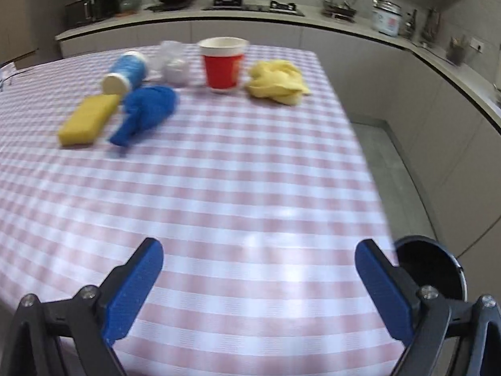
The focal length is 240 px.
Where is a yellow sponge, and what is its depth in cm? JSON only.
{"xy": [87, 120], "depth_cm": 27.6}
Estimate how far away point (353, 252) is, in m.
0.194
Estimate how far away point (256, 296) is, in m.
0.164
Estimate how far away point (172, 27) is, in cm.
147.3
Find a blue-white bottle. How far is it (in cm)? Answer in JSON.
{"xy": [125, 73], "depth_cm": 33.1}
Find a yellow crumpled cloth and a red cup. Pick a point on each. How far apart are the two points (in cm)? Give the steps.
Yellow crumpled cloth: at (276, 82), depth ≈ 34.4 cm
Red cup: at (223, 67), depth ≈ 34.5 cm
Gap across the image ≈ 8.3 cm
Depth gap = 34.5 - 34.4 = 0.1 cm
Straight-line distance = sqrt(gap across the image^2 + depth gap^2) = sqrt(8.3^2 + 0.1^2) = 8.3 cm
